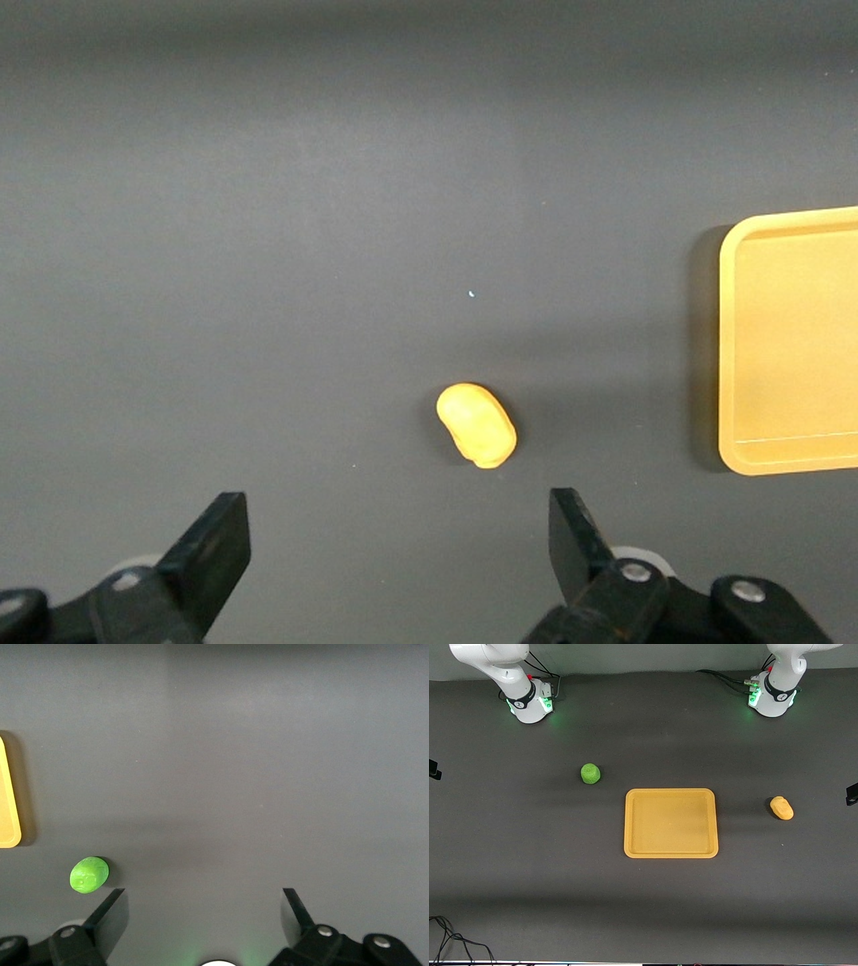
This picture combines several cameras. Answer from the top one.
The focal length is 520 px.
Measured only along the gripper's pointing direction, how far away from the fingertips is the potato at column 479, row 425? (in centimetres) about 33 centimetres
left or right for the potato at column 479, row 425 right
